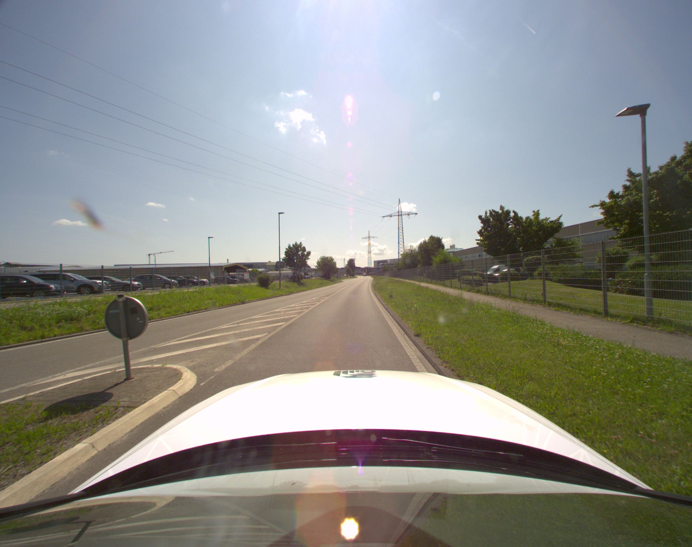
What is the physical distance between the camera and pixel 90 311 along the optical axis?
27.3 ft

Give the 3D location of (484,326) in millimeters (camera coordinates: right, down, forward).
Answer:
(3271, 1309, 6325)

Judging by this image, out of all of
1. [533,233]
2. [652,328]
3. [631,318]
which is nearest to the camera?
[652,328]

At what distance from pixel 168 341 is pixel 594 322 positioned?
1074 centimetres

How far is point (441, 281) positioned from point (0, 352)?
25355mm

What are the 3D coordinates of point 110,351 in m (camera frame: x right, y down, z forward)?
(-5.15, 1.69, 5.55)

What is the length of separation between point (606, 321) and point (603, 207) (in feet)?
48.8

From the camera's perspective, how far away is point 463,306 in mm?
9245

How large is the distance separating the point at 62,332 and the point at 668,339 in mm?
13992

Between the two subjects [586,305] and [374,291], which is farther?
[374,291]

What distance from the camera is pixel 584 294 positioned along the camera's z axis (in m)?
9.84

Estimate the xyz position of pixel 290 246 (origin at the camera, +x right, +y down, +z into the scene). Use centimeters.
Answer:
(-987, -405, 4207)

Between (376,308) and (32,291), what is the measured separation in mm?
20693

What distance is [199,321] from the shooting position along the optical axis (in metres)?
9.19

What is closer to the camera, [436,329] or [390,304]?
[436,329]

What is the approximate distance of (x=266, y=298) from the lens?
1814cm

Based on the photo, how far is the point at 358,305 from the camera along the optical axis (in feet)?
42.5

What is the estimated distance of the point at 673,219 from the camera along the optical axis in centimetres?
1455

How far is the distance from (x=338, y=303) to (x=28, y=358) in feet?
35.6

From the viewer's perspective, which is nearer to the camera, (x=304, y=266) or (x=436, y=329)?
(x=436, y=329)

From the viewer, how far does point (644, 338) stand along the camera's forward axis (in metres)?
5.09

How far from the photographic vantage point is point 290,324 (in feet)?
27.0

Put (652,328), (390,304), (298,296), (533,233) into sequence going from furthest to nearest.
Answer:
(533,233) → (298,296) → (390,304) → (652,328)
